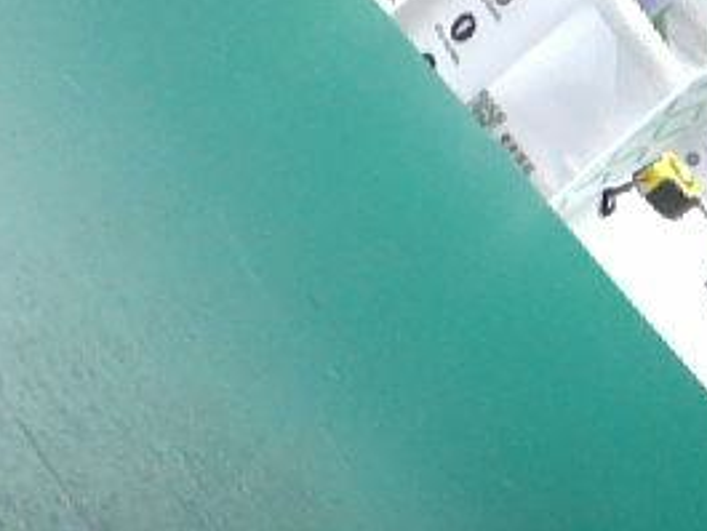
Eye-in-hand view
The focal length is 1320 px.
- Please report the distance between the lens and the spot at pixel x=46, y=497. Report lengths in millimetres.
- 404 mm
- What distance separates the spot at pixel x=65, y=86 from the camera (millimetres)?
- 559 mm
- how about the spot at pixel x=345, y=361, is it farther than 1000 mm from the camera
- No
